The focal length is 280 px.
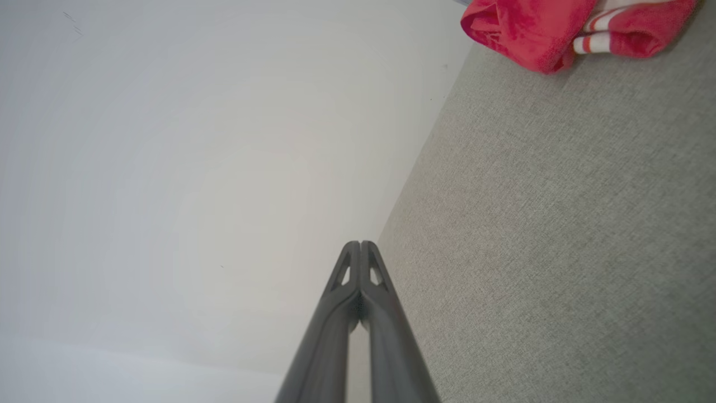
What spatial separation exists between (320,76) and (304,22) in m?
0.093

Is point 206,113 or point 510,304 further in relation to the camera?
point 206,113

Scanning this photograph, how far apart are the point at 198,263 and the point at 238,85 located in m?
0.461

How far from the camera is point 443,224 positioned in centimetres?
26.4

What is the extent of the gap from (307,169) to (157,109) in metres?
0.305

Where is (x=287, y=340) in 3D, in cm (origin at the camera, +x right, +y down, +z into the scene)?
(-23.5, 39.5, 91.4)

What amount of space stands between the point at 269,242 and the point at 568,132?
0.675m

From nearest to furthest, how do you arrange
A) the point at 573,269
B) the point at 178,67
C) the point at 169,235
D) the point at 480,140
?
the point at 573,269, the point at 480,140, the point at 178,67, the point at 169,235

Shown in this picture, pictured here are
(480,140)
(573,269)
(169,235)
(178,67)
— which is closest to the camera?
(573,269)

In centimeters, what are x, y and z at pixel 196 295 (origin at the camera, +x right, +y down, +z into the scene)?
(-45.3, 20.7, 76.6)

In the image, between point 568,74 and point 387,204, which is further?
point 387,204

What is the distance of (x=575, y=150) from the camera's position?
0.157m

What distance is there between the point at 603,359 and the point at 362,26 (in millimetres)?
592

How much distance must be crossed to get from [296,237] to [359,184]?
218 millimetres

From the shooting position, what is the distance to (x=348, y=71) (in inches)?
21.60

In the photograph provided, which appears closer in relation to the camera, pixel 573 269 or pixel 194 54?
pixel 573 269

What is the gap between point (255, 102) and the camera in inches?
22.15

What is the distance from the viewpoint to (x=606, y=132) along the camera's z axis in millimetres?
143

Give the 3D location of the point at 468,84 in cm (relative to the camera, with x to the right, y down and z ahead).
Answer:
(12.0, -14.9, 29.6)

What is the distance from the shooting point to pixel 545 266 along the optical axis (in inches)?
6.22

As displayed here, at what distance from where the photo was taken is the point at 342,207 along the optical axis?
2.287 feet

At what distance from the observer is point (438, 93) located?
579 mm

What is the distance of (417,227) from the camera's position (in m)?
0.313
